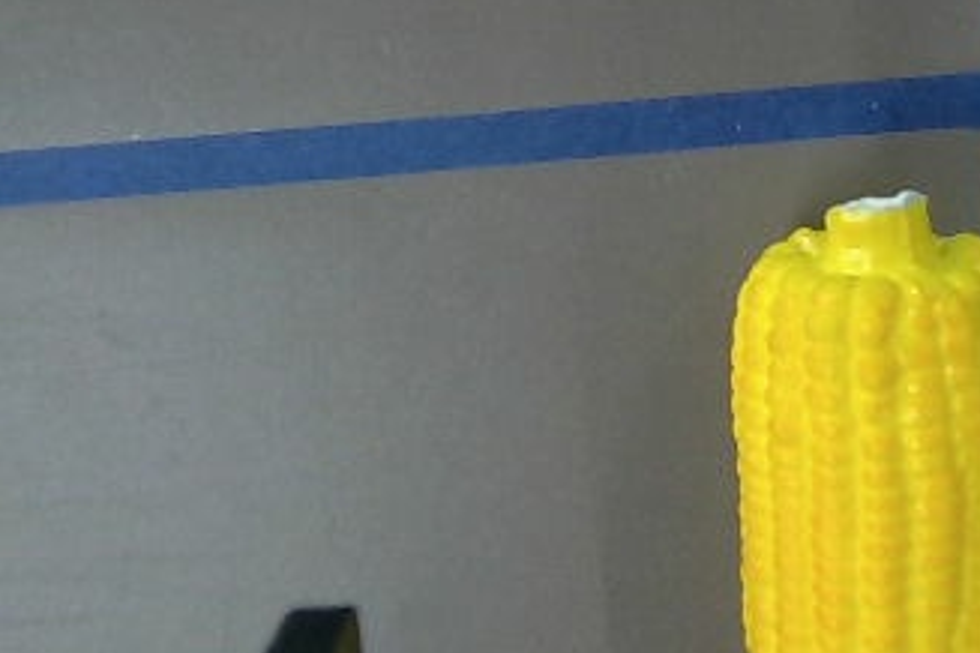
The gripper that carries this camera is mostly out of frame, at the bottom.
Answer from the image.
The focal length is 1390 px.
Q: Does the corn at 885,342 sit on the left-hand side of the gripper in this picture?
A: No
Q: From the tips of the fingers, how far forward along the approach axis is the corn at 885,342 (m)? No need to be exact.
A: 0.06
